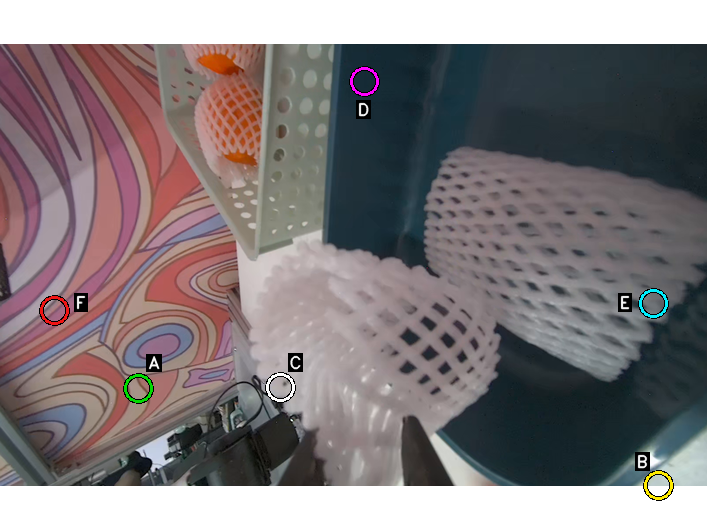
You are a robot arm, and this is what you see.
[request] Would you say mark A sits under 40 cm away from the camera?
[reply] No
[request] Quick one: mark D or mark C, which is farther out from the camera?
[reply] mark D
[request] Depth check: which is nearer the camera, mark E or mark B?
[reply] mark E
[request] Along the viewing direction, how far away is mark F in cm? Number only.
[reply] 48.6
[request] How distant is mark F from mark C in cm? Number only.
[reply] 58.1
